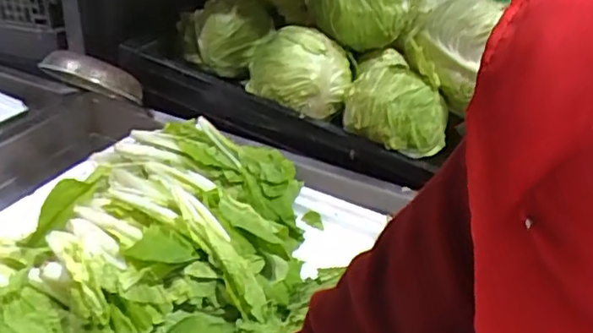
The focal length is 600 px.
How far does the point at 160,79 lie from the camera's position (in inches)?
42.86

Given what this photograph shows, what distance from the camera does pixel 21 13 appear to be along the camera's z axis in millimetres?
1135

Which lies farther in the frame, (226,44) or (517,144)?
(226,44)

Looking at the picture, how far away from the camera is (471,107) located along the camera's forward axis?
216 mm

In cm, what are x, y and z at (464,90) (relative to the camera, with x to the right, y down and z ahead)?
(27.4, -12.4, 98.0)

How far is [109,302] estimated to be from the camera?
1.986 feet

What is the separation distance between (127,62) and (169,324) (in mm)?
687

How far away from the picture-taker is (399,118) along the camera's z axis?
95.6cm

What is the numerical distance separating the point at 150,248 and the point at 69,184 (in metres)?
0.179

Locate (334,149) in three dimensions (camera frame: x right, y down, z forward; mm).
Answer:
(61, -28, 980)

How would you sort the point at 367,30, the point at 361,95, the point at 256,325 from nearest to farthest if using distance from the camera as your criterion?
the point at 256,325 → the point at 361,95 → the point at 367,30

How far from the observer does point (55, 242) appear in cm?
67.5

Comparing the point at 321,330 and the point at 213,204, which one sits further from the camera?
the point at 213,204

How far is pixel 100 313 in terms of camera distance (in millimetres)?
600

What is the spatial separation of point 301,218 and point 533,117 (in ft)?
2.390

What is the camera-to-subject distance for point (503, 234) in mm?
193

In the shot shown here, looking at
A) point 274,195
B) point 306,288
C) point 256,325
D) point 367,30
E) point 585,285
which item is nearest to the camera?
point 585,285

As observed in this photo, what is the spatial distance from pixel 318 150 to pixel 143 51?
0.392 metres

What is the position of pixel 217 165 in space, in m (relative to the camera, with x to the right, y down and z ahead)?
(-0.112, -0.002, 0.854)

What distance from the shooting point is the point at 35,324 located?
0.640 metres

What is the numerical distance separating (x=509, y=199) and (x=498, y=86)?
0.127 feet

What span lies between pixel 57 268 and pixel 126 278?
0.100 meters

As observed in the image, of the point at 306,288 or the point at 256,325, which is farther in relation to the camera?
the point at 306,288
